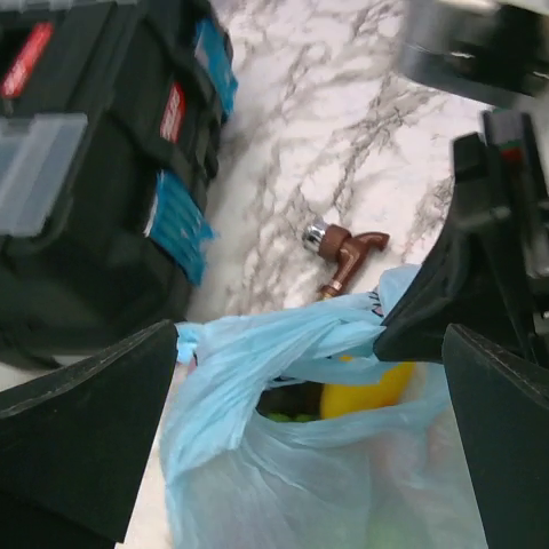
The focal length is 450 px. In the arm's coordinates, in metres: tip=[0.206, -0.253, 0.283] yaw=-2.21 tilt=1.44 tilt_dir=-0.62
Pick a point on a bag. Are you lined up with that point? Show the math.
Bag: at (376, 479)
Spot straight below the gripper: (336, 428)
Offset right in the image: about 0.022 m
Offset up in the image: about -0.022 m
Image right, in the arm's axes = (cos(yaw), sin(yaw)) = (cos(-2.21), sin(-2.21)) = (-0.597, -0.803)
Image up, in the arm's axes = (-sin(yaw), cos(yaw)) = (0.803, -0.597)
Move = offset right * image right + offset up * image up = 0.022 * (-0.597, -0.803) + (-0.022) * (0.803, -0.597) = (-0.031, -0.005) m
Target = tip + move = (0.206, -0.253) + (-0.031, -0.005) = (0.175, -0.258) m
Length of the move = sqrt((-0.031)^2 + (-0.005)^2) = 0.031 m
Lined up (within 0.02 m)? 0.031 >= 0.02, so no
